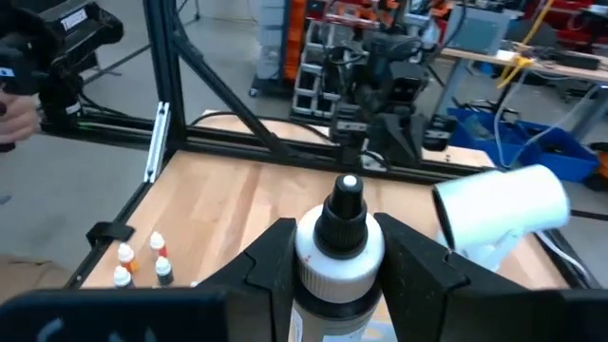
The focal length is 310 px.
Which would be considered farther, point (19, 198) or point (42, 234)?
point (19, 198)

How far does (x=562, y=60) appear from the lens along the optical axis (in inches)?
81.94

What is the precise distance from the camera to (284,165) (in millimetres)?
646

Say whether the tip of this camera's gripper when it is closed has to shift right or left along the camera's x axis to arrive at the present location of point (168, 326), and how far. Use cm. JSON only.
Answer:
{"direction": "left", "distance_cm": 2.7}

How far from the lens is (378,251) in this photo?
0.297 ft

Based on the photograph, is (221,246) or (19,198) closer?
(221,246)

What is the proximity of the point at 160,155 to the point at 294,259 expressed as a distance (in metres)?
0.55

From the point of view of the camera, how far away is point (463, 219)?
425 mm

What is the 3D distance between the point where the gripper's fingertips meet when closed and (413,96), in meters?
0.36

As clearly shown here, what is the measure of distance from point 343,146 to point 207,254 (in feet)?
1.08

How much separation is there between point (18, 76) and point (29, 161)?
1659mm

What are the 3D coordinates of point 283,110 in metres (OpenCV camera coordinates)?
(-0.176, -0.502, 2.493)

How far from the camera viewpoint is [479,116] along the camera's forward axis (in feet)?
8.38

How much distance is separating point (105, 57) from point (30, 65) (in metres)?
2.98

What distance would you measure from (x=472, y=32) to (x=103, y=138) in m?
2.08

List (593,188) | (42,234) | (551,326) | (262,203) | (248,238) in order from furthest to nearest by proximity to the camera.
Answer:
(593,188)
(42,234)
(262,203)
(248,238)
(551,326)

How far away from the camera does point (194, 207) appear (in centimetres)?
52.4

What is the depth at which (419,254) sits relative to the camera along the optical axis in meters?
0.07

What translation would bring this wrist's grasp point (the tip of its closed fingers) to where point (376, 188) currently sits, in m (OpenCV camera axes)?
(0.135, 0.014, 0.518)

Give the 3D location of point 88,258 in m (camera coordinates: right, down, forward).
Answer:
(-0.302, 0.120, 0.425)

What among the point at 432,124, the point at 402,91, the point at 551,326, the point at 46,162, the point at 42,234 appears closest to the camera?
the point at 551,326

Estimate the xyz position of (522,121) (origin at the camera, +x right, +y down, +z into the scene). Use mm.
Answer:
(1835, -435, 2571)

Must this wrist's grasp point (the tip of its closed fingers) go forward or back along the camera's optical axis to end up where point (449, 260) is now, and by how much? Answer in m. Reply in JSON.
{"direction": "back", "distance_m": 0.039}

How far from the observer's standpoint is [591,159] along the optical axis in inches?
86.31

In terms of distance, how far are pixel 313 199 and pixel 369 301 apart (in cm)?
48.3

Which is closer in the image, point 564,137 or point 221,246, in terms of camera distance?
point 221,246

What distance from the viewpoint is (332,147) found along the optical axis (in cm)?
67.9
